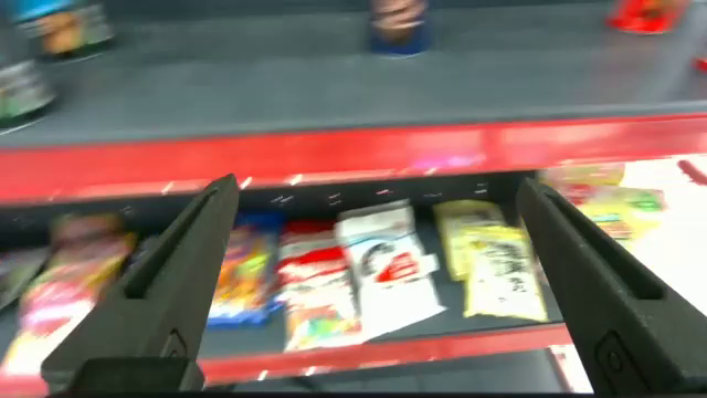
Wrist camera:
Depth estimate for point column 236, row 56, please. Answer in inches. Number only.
16.1

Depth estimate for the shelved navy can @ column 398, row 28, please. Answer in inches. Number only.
14.7

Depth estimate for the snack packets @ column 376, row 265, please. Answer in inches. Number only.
25.5

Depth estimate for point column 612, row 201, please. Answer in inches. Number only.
22.6

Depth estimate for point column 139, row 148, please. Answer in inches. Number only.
11.3

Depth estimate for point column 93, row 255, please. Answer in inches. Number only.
27.6

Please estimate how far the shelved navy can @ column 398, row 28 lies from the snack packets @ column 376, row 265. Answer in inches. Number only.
15.8

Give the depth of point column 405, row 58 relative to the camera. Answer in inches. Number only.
15.5

